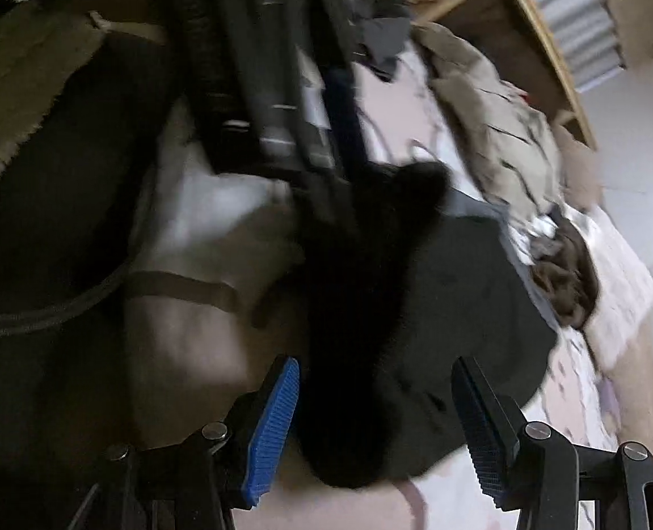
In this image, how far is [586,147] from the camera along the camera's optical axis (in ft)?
3.008

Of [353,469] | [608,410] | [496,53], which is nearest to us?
[353,469]

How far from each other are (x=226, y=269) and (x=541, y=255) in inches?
25.78

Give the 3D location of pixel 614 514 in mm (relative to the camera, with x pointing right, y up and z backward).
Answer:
(58, -54, -40)

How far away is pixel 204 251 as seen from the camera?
0.479 ft

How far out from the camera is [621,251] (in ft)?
2.406

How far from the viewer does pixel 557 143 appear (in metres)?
0.946

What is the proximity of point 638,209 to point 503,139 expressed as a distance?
101.7 cm

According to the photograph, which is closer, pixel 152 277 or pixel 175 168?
pixel 152 277

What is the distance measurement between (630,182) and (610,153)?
161 millimetres

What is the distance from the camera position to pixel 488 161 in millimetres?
498

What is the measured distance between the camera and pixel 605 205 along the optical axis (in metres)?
1.071

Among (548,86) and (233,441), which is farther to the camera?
(548,86)

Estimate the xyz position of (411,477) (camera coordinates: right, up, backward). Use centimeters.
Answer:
(4.1, -11.1, -15.4)

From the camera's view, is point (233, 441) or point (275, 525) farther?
point (275, 525)

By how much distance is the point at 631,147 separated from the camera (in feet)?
3.220

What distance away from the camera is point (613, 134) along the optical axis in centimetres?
104.9

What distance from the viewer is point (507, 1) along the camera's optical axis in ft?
1.913

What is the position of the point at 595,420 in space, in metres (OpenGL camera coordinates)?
(0.581, -0.350, -0.546)

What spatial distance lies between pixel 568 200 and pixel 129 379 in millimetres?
1170

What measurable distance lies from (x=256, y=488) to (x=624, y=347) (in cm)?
106.9

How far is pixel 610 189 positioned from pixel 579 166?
0.360 metres

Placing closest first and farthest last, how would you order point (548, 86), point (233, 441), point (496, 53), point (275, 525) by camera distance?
point (233, 441) → point (275, 525) → point (496, 53) → point (548, 86)
